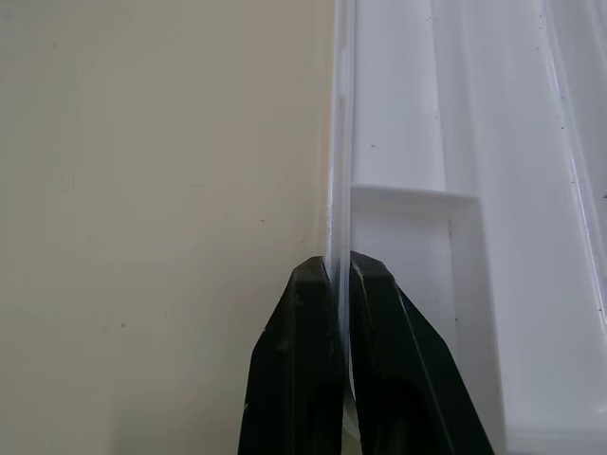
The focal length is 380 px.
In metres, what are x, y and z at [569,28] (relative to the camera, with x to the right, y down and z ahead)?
(0.097, -0.071, 0.132)

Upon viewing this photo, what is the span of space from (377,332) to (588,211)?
91mm

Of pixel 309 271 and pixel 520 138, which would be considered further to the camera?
pixel 520 138

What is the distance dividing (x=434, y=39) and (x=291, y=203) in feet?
0.26

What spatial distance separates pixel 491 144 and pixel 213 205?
8.9 centimetres

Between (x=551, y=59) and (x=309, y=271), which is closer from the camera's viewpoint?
(x=309, y=271)

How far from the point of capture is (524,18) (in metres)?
0.14

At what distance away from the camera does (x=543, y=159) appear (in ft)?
0.39

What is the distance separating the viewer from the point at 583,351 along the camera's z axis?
0.326ft

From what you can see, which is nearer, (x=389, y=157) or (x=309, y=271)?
(x=309, y=271)

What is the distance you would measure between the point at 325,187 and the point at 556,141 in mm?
78

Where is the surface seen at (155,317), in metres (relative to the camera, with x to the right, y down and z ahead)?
(-0.038, 0.024, 0.098)

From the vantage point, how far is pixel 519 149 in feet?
0.39

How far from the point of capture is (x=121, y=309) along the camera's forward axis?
100 mm

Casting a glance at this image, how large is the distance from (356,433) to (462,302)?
0.05 meters

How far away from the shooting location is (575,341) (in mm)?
100

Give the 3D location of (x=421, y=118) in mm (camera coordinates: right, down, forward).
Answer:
(40, -35, 120)

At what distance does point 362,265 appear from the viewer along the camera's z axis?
0.08 metres

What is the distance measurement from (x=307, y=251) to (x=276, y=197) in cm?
1.9

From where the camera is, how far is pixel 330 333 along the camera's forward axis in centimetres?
6.5

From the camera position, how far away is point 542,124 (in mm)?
123
